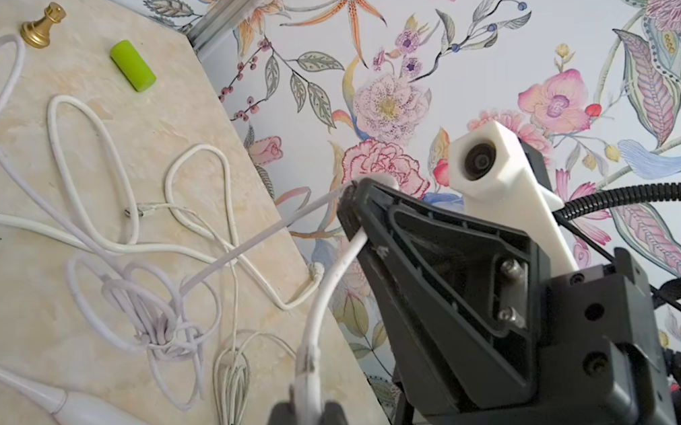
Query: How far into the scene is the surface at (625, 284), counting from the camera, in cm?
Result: Around 15.8 cm.
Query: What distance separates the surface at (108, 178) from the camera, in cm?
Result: Looks like 44.6 cm.
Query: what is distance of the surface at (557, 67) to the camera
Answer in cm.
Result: The depth is 66.1 cm.
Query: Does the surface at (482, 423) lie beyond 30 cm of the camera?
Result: no
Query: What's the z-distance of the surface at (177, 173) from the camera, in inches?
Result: Around 21.5 in.
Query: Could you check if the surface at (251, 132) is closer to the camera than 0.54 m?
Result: no
